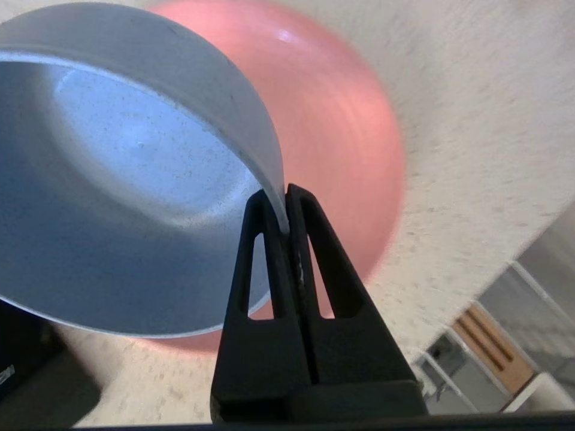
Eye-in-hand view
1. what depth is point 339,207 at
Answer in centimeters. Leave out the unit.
23.2
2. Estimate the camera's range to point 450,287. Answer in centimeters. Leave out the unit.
23.1
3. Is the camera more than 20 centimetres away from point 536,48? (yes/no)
Yes
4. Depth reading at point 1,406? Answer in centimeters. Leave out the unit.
18.5
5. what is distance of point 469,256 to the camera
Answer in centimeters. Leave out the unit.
23.5
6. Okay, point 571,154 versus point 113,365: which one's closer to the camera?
point 113,365
